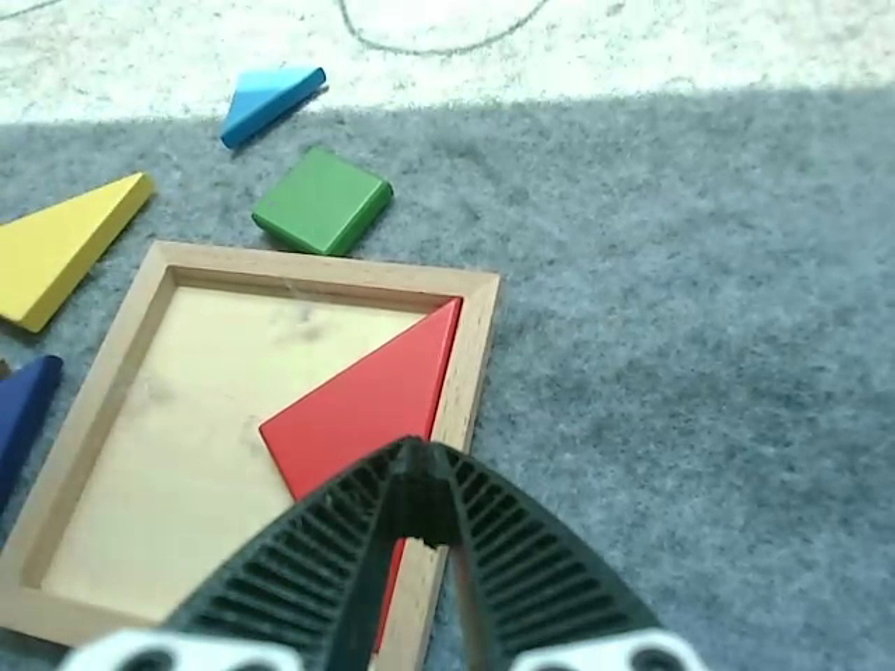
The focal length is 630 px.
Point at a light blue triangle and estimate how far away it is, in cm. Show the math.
Location: (270, 102)
Endpoints: (221, 124), (302, 67)
Size in the image = sqrt((302 - 221)^2 + (124 - 67)^2) = 99 px
Real size ≈ 3.8 cm
Depth = focal length * real size / size in the image = 630 * 3.8 / 99 = 24.2 cm
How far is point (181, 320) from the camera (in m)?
0.205
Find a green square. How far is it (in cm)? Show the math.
Location: (323, 200)
Endpoints: (286, 248), (354, 166)
Size in the image = sqrt((354 - 286)^2 + (248 - 166)^2) = 107 px
Real size ≈ 3.6 cm
Depth = focal length * real size / size in the image = 630 * 3.6 / 107 = 21.2 cm
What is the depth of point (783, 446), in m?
0.159
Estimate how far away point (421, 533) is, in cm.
11.5
